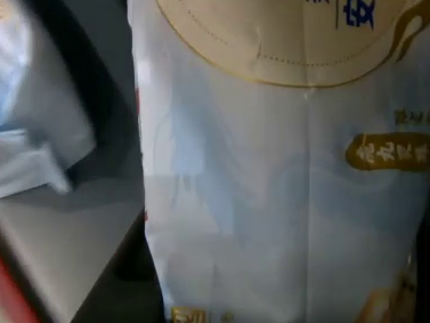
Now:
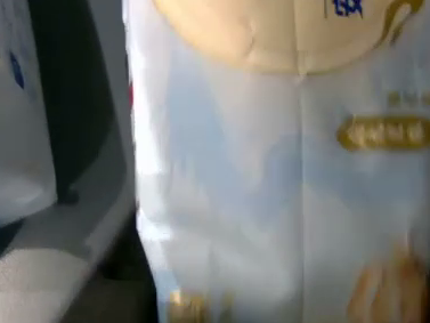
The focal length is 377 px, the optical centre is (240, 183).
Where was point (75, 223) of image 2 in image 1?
[114, 153]
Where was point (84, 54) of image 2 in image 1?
[82, 48]
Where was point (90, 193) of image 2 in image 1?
[116, 133]
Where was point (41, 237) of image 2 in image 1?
[95, 169]
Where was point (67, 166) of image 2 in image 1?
[96, 120]
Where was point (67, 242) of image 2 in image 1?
[113, 167]
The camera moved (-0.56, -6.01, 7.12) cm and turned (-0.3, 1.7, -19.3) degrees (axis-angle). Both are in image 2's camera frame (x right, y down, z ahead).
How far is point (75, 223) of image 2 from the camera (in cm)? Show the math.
In image 1: (114, 153)
Lens distortion: small
Corrected for the turn = (114, 153) rotated by (0.3, -1.7, 19.3) degrees = (119, 108)
Parallax in y = 108 - 223 = -115 px
Pixels from centre = 108 - 183 = -75 px
Depth = (focal length * move down - pixels from centre * move ahead) / parallax = (377 * (-6.01) - (-75) * 7.12) / (-115) = (-2265.77 - (-534)) / (-115) = -1731.77 / (-115) = 15.1 cm
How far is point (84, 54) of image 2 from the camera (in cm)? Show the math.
In image 1: (82, 48)
Lens distortion: small
Corrected for the turn = (82, 48) rotated by (0.3, -1.7, 19.3) degrees = (123, -3)
Parallax in y = -3 - 54 = -57 px
Pixels from centre = -3 - 183 = -186 px
Depth = (focal length * move down - pixels from centre * move ahead) / parallax = (377 * (-6.01) - (-186) * 7.12) / (-57) = (-2265.77 - (-1324.32)) / (-57) = -941.45 / (-57) = 16.5 cm
